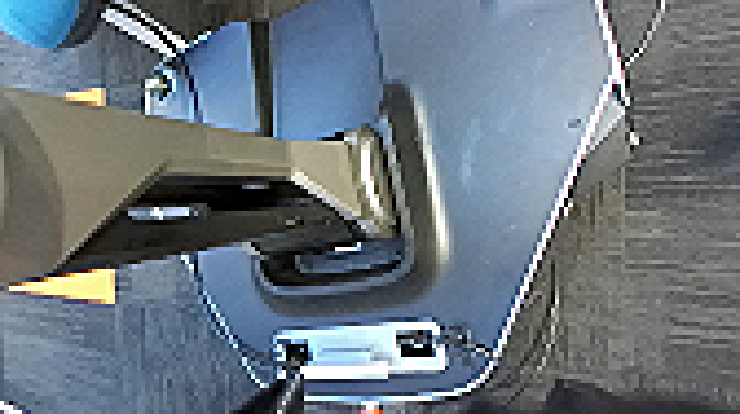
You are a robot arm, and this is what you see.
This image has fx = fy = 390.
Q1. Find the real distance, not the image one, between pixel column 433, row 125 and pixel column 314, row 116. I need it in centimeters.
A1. Straight line: 18.4cm.

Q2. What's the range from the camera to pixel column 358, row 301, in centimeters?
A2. I'd estimate 46.8cm.

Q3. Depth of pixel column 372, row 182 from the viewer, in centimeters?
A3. It's 38.9cm away.

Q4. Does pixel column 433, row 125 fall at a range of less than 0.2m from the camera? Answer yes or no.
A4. no

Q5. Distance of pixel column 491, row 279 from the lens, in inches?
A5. Its depth is about 16.0in.

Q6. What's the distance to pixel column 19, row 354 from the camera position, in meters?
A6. About 1.447m from the camera.

